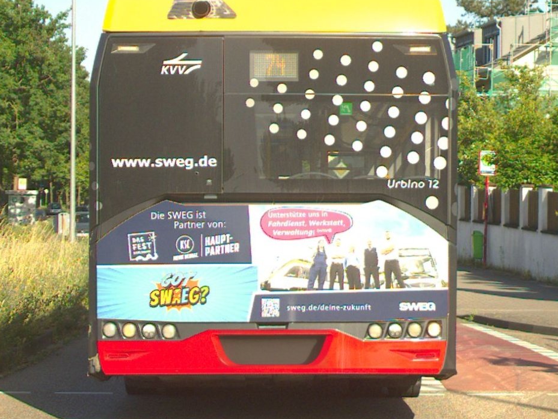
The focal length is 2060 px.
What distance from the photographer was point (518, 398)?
1818cm

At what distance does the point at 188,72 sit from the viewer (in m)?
13.8

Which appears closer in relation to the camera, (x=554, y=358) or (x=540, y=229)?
(x=554, y=358)

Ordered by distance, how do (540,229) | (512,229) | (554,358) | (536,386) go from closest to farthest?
(536,386) < (554,358) < (540,229) < (512,229)

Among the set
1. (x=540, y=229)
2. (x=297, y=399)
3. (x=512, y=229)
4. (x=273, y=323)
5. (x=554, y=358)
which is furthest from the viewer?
(x=512, y=229)

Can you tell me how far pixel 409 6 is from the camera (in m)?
13.8

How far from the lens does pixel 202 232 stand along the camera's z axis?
13738 mm

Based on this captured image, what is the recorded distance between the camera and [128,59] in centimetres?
1374

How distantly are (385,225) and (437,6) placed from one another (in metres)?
1.52

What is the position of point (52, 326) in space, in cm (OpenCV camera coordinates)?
(-243, 125, 2220)

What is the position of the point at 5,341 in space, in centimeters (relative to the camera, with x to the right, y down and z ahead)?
(-263, 126, 1995)

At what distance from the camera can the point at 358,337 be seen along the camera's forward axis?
1372cm

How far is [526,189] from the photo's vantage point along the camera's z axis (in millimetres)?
48632

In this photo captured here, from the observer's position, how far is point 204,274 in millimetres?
13731

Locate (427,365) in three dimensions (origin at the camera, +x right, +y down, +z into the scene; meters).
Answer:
(0.99, 1.03, 13.75)

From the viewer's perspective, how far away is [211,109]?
45.1 ft

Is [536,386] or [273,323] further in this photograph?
[536,386]

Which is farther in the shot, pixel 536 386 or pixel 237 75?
pixel 536 386

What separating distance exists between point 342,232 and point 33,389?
6.03m

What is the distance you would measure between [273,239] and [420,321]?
1121mm

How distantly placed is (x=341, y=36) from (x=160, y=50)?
1211mm

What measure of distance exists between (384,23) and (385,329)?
2.04 meters

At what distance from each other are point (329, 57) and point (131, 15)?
54.2 inches
